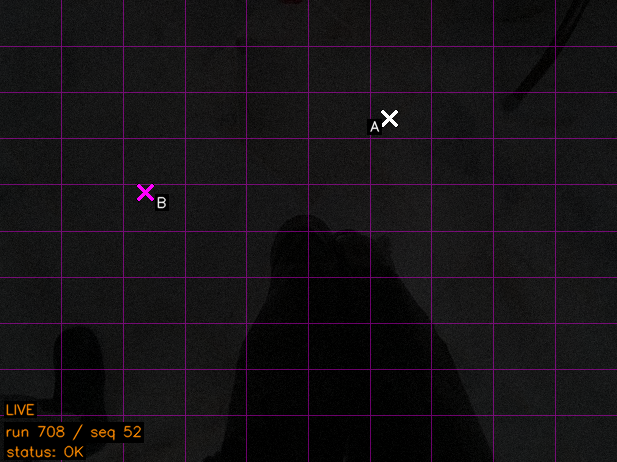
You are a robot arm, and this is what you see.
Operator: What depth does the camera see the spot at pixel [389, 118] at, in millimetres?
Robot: 716 millimeters
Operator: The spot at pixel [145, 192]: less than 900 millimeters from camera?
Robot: yes
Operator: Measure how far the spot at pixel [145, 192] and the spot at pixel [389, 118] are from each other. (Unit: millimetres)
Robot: 452 millimeters
